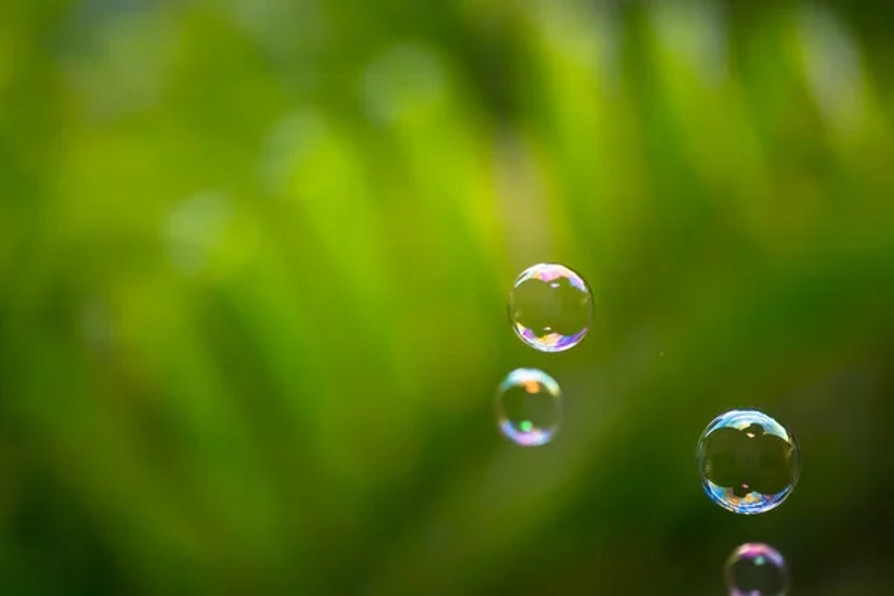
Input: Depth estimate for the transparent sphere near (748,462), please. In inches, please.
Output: That's 17.1 in.
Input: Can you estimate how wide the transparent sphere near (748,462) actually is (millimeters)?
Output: I'd put it at 30 mm.
